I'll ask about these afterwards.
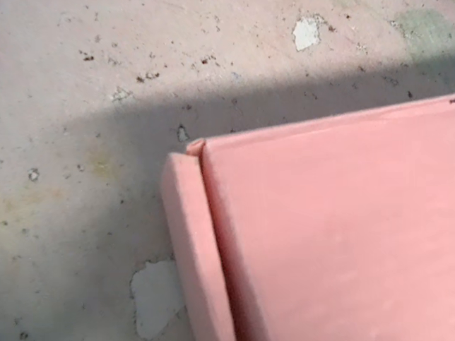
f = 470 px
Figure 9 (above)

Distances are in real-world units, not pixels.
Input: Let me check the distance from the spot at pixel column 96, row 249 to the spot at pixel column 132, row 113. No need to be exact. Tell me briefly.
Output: They're about 4 cm apart.
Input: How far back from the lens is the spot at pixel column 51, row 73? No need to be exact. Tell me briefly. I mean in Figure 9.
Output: 15 cm.
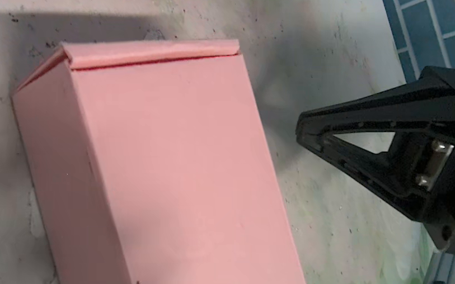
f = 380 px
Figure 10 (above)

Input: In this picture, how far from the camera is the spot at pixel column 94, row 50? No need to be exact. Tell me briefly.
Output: It's about 11 cm away.
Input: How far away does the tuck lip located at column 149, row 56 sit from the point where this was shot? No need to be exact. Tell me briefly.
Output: I'd say 14 cm.
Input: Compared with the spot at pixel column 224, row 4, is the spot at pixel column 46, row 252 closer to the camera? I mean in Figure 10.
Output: yes
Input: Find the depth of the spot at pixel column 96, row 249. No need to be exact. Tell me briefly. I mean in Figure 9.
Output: It's about 14 cm away.
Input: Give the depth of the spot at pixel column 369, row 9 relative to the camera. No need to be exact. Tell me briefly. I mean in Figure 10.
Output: 58 cm, roughly.
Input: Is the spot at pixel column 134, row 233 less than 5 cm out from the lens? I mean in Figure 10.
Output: no
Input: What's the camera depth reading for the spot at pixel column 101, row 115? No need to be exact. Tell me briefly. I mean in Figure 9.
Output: 15 cm from the camera.
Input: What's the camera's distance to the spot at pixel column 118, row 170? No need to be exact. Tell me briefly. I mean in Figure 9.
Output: The depth is 15 cm.
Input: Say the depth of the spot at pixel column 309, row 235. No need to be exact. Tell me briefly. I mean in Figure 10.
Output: It's about 31 cm away.
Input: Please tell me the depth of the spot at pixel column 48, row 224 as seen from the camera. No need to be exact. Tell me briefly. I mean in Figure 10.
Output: Around 13 cm.
